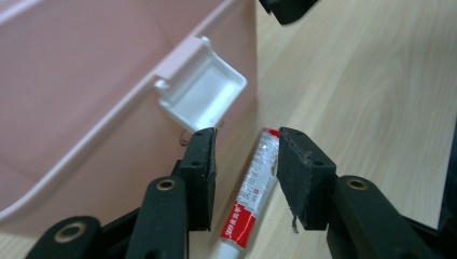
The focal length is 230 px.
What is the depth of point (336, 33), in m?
0.313
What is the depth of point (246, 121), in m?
0.248
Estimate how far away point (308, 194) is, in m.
0.071
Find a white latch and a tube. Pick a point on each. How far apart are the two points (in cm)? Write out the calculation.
White latch: pixel (198, 83), depth ≈ 13.0 cm
Tube: pixel (261, 179), depth ≈ 19.2 cm
Difference in the image plane ≈ 8.0 cm
Depth difference = 19.2 − 13.0 = 6.2 cm
Distance = √(difference in the image plane² + depth difference²) = √(8.0² + 6.2²) = 10.1 cm
